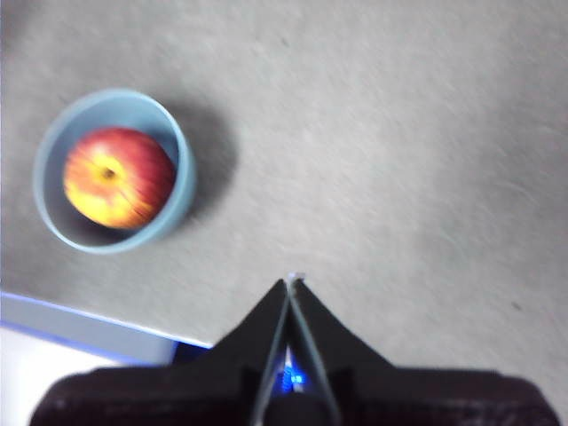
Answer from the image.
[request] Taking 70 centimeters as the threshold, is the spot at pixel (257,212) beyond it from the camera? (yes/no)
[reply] No.
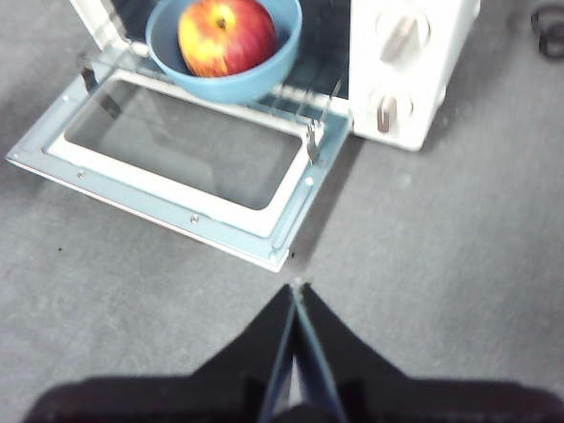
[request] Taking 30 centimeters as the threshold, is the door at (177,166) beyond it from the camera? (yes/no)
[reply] Yes.
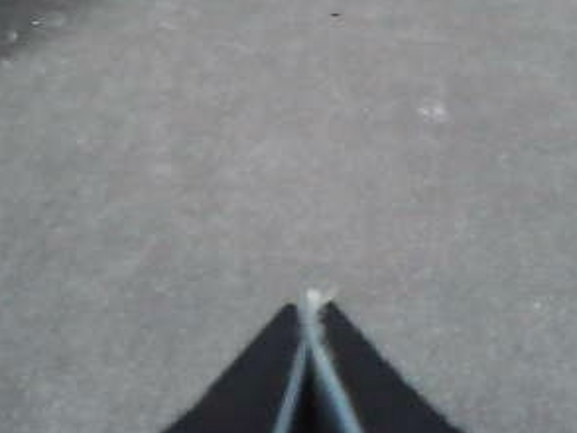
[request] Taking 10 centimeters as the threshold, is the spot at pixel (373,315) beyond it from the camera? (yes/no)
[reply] Yes.
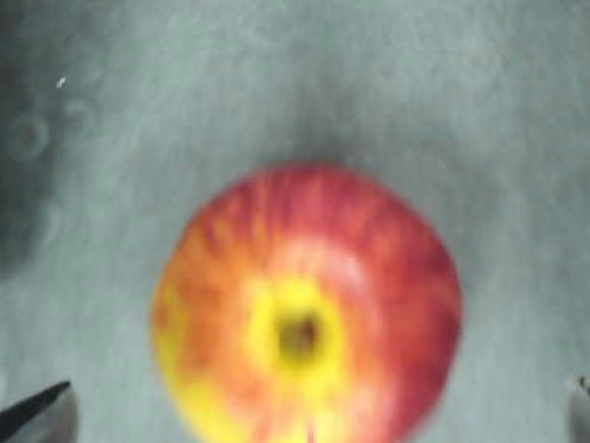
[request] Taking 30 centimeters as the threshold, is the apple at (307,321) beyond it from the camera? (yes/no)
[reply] No.
